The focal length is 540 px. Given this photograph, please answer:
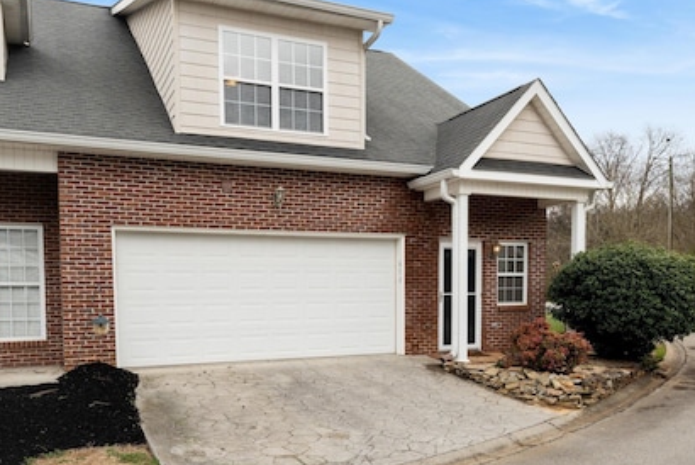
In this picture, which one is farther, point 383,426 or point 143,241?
point 143,241

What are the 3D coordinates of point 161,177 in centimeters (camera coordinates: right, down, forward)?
(-298, -87, 871)

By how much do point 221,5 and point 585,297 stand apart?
8102 millimetres

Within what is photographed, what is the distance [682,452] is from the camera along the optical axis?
226 inches

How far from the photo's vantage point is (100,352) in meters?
8.25

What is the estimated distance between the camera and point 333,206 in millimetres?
9863

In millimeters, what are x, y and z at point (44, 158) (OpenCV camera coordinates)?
(-4538, -1092, 8138)

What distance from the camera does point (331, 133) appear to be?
398 inches

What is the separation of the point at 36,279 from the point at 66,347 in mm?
1635

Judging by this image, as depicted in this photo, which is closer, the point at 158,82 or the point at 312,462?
the point at 312,462

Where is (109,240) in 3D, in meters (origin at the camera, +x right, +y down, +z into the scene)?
(-3.70, 0.13, 8.36)

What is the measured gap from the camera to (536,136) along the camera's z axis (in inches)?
425

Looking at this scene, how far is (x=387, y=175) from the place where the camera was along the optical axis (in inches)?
404

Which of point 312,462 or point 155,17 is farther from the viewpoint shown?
point 155,17

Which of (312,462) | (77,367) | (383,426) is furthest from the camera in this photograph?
(77,367)

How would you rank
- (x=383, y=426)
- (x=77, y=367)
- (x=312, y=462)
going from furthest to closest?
1. (x=77, y=367)
2. (x=383, y=426)
3. (x=312, y=462)

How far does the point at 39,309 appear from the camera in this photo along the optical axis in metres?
8.94

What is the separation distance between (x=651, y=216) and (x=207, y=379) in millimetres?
28002

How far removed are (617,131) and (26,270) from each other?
3226cm

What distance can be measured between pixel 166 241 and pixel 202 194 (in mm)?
971

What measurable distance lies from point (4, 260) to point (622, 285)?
10.3 meters

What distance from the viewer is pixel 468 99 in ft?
49.7

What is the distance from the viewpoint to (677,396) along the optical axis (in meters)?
8.17
